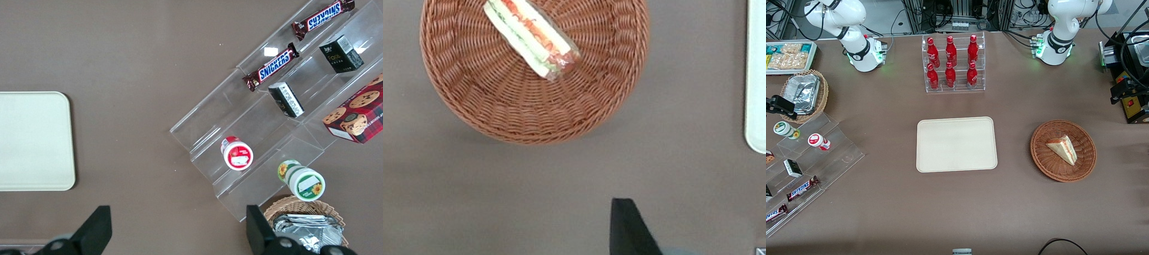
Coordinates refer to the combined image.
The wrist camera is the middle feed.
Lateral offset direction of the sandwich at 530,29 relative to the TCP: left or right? right
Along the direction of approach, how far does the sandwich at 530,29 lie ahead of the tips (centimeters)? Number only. 35.6
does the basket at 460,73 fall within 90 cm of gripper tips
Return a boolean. true
